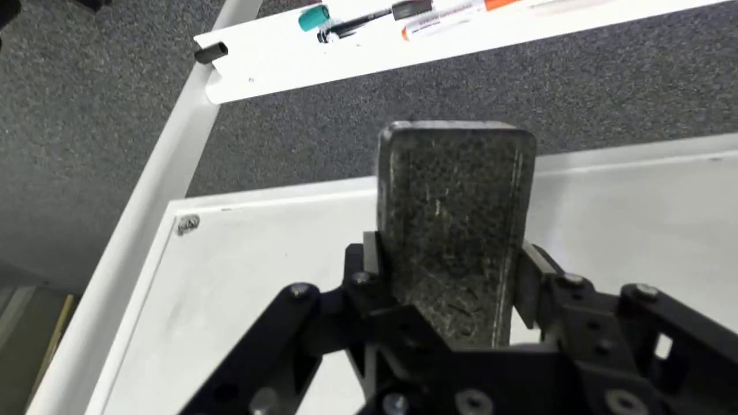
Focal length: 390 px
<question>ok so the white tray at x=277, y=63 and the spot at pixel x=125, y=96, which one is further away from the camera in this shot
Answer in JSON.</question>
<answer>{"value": "spot at pixel x=125, y=96"}</answer>
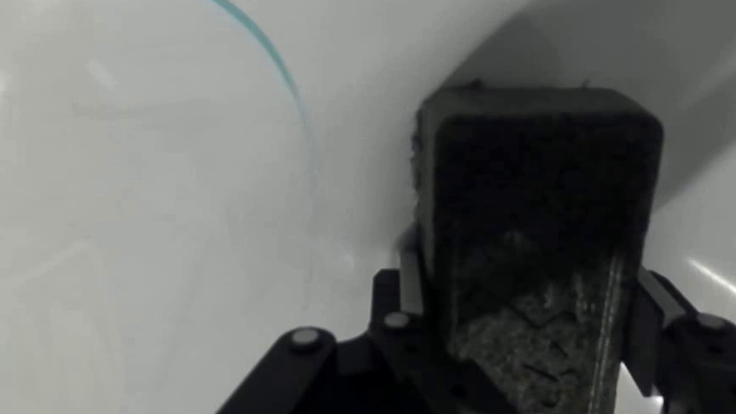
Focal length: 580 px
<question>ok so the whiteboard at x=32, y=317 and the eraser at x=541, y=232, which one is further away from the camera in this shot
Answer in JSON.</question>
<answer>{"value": "whiteboard"}</answer>
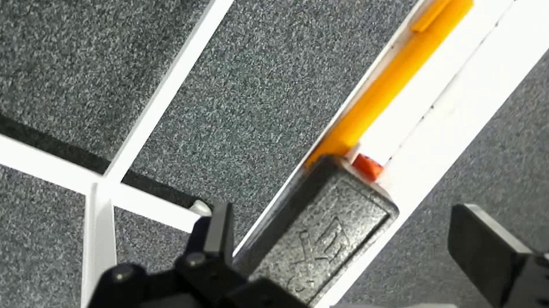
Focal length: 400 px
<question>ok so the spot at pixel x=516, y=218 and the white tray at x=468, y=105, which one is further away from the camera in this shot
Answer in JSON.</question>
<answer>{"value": "spot at pixel x=516, y=218"}</answer>
